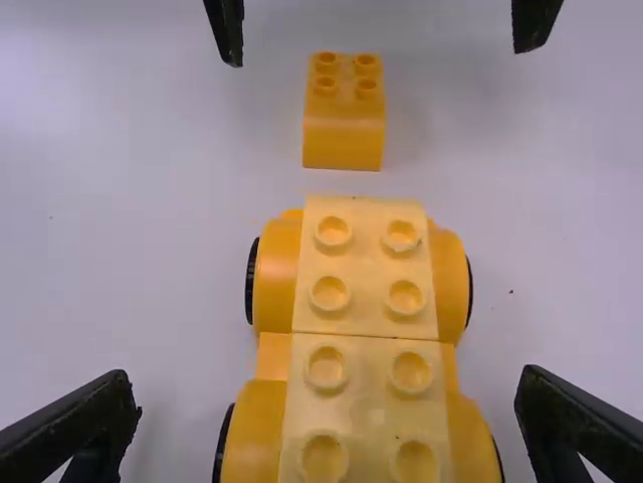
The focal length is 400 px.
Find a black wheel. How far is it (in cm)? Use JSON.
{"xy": [255, 244], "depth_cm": 10.9}
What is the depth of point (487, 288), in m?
0.133
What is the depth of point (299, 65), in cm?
19.9
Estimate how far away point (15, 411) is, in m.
0.109
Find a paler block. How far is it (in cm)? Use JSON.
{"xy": [365, 274], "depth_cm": 9.1}
